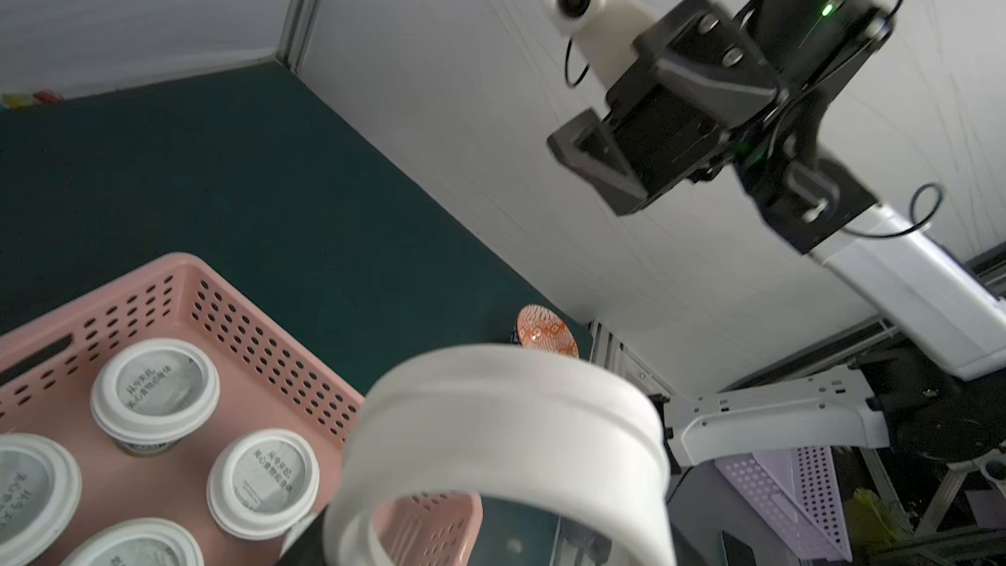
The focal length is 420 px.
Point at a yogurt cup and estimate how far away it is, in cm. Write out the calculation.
Position in the image: (155, 391)
Opposite edges: (123, 350), (186, 435)
Apparent size = √((186 - 123)² + (435 - 350)²) = 106 px
Physical size ≈ 6.9 cm
Depth = focal length · physical size / apparent size = 420 · 6.9 / 106 = 27.3 cm
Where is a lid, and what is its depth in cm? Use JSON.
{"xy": [7, 515], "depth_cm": 22.4}
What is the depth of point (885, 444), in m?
0.398
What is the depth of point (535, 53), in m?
0.610
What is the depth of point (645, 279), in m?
0.729
